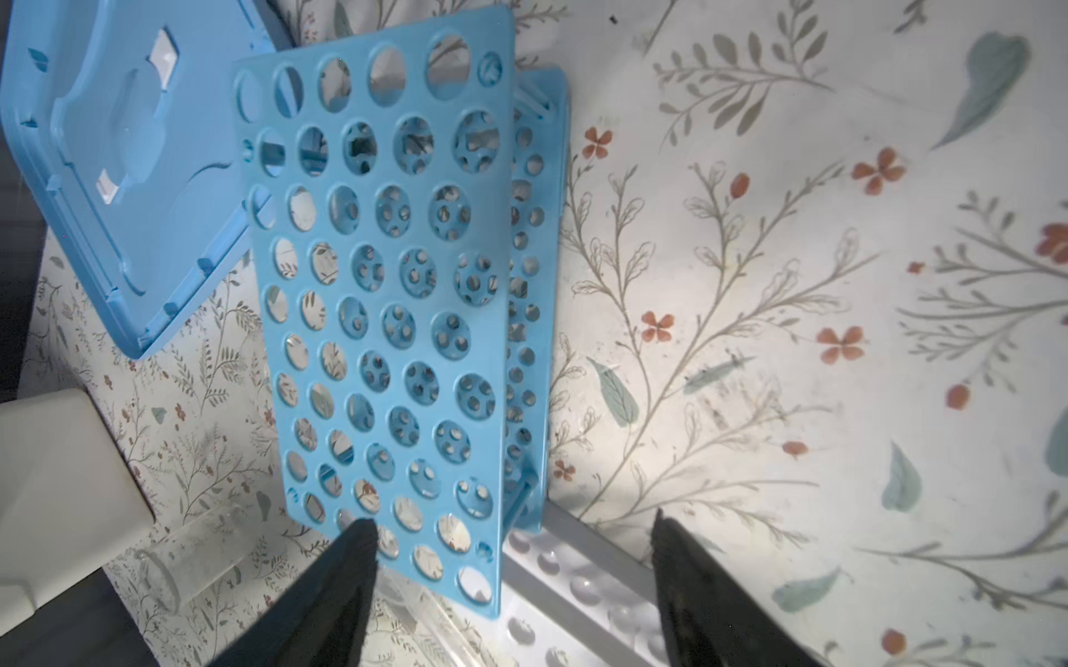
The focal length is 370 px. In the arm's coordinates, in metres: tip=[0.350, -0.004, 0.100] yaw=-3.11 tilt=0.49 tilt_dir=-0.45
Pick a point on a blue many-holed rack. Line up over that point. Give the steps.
Blue many-holed rack: at (392, 300)
Where the gripper would land: (596, 390)
Gap right in the picture ≈ -0.066 m
Gap up in the picture ≈ 0.046 m
Picture right, in the arm's axes = (cos(yaw), sin(yaw)) = (cos(-3.11), sin(-3.11)) = (-1.000, -0.032)
Picture up, in the arm's axes = (-sin(yaw), cos(yaw)) = (0.032, -1.000)
Move = gap right × picture right + gap up × picture up = -0.066 × (-1.000, -0.032) + 0.046 × (0.032, -1.000) = (0.067, -0.044) m
Goal = tip + move = (0.350, -0.004) + (0.067, -0.044) = (0.417, -0.048) m
Length of the move = √(0.067² + (-0.044)²) = 0.080 m
Lined up to begin with (within 0.02 m)? 0.080 ≥ 0.02, so no
